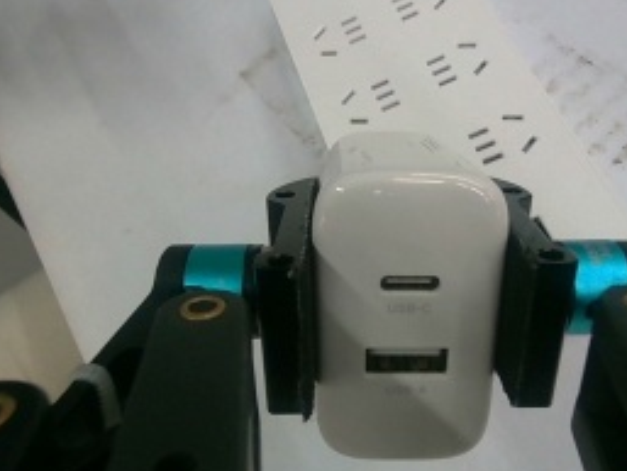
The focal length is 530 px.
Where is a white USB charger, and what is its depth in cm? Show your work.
Location: (406, 294)
Opposite edges: (318, 295), (496, 295)
Size in pixels = 496 − 318 = 178 px
Real size ≈ 3.2 cm
Depth = focal length × real size ÷ size in pixels = 530 × 3.2 ÷ 178 = 9.5 cm
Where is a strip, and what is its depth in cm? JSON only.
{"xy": [420, 54], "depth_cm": 21.6}
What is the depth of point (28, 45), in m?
0.339
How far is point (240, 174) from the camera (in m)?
0.255
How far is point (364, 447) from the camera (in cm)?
10.6
